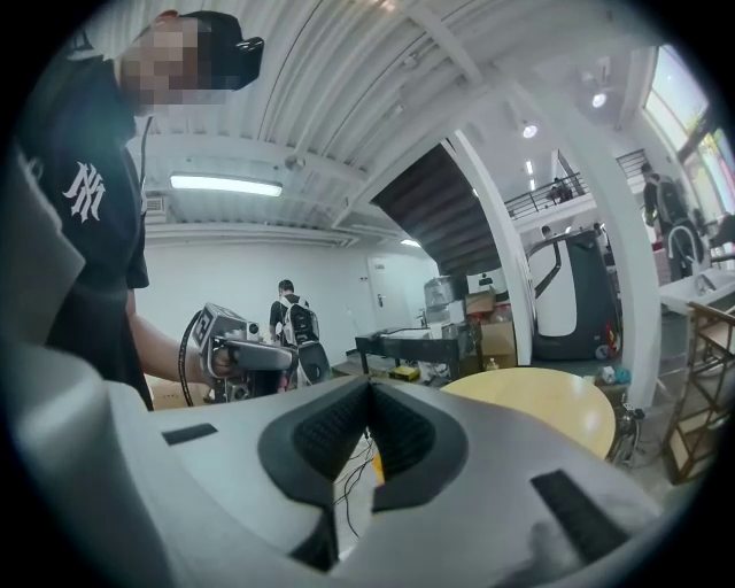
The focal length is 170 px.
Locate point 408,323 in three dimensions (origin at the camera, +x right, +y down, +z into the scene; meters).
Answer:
(1.090, 0.791, 4.174)

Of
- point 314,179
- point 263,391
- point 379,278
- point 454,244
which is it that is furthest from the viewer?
point 379,278

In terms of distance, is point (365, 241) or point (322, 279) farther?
point (365, 241)

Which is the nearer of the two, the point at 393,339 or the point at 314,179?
the point at 393,339

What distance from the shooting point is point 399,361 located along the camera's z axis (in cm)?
177.6

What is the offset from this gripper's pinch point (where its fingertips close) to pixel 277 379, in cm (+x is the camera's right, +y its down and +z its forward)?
(-10.9, 6.6, 10.1)

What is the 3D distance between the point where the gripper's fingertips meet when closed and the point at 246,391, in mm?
204

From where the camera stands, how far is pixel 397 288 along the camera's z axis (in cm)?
423.0

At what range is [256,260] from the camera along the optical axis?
2.575 metres

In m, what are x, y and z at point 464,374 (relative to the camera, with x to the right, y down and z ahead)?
(0.907, 0.756, 1.362)

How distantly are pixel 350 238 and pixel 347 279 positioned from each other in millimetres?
820

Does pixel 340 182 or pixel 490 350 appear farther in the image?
pixel 340 182

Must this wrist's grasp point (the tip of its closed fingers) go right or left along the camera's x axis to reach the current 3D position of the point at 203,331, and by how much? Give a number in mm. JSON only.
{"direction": "left", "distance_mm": 222}

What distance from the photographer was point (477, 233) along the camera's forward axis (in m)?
2.343

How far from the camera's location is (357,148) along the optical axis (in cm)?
164.5

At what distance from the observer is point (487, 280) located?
5.768 feet

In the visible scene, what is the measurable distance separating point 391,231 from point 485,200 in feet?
7.700

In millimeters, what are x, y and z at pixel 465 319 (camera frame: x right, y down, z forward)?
(1130, 320, 1771)

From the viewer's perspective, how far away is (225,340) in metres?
0.199

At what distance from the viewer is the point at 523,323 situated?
1036 mm

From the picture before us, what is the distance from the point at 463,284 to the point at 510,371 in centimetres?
203.0

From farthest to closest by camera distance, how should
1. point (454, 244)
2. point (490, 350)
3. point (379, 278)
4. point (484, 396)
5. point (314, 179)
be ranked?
point (379, 278) → point (454, 244) → point (314, 179) → point (490, 350) → point (484, 396)

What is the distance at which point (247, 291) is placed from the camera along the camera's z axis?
2.414 metres

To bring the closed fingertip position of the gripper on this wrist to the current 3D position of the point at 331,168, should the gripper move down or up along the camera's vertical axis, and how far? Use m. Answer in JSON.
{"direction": "up", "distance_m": 1.416}

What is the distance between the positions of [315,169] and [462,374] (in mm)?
2541

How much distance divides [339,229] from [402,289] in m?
2.247

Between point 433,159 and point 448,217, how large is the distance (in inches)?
35.62
